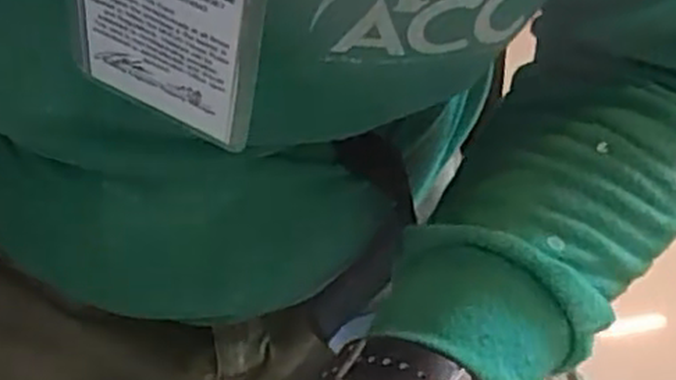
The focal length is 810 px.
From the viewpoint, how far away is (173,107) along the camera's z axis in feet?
0.888

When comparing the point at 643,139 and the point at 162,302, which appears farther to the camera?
the point at 162,302

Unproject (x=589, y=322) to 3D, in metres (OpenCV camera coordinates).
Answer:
(0.090, 0.049, 0.317)

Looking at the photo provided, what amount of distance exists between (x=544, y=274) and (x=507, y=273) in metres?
0.014

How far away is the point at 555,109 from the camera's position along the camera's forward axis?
0.357 meters

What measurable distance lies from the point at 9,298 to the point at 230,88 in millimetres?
277

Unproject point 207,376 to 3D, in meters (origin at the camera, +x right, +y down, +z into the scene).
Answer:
(-0.079, 0.113, 0.483)

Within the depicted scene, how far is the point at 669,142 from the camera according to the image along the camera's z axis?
34.2 centimetres

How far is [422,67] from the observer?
1.005 ft

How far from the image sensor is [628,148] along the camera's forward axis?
0.341 metres

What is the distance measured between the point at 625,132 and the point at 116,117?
0.658 feet

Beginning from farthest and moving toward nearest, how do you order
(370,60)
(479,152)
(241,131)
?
1. (479,152)
2. (370,60)
3. (241,131)

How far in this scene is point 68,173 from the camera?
348mm

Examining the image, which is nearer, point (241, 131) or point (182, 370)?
point (241, 131)

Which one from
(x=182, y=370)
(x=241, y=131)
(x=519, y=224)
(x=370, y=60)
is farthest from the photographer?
(x=182, y=370)

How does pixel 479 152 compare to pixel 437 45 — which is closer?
pixel 437 45

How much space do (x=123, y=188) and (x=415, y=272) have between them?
13.3 cm

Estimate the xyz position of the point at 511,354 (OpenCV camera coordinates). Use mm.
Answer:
(59, 58, 299)

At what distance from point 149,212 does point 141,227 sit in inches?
0.42

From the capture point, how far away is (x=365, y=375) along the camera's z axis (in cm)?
29.4

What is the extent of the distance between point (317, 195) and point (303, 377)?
15.2 cm

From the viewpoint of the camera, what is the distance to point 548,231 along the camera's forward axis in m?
0.326

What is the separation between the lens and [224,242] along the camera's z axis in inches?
15.10
